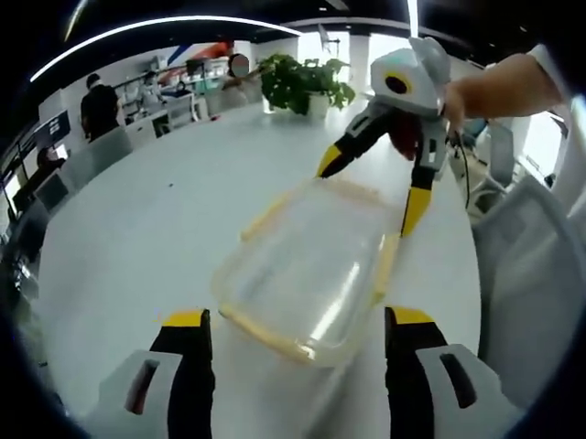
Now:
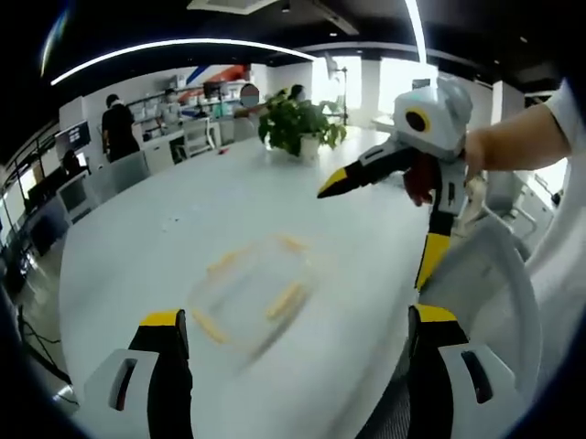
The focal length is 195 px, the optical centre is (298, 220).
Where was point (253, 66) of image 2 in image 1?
[236, 43]
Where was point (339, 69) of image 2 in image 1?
[331, 40]
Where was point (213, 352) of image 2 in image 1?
[262, 364]
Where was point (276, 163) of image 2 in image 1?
[277, 124]
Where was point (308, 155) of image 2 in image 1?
[316, 113]
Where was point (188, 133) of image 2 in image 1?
[171, 112]
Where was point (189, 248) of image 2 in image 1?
[193, 214]
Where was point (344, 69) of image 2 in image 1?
[337, 40]
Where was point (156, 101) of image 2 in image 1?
[137, 83]
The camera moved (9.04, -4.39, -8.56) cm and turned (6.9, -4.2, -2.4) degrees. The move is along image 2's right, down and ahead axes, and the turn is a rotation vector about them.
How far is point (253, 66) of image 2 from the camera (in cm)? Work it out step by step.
Match in image 1: (236, 43)
Lens distortion: too large to triangulate
Depth by eye ≈ 455.1 cm
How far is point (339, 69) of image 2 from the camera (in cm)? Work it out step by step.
Match in image 1: (331, 40)
Lens distortion: too large to triangulate
Depth by eye ≈ 177.9 cm
